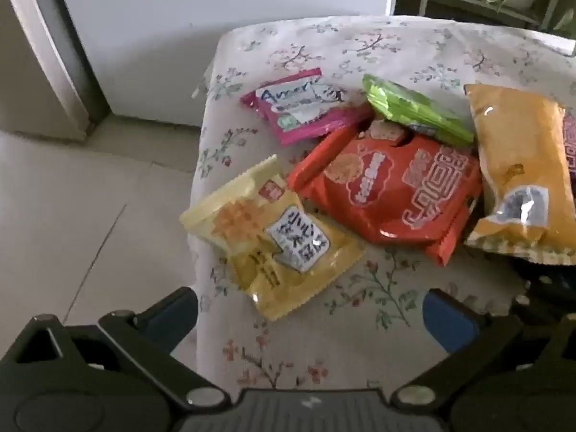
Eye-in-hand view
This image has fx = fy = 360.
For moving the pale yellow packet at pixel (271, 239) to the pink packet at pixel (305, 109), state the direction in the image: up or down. up
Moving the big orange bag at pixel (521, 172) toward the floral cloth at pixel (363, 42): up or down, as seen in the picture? up
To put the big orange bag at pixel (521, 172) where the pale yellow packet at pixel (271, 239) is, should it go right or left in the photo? left
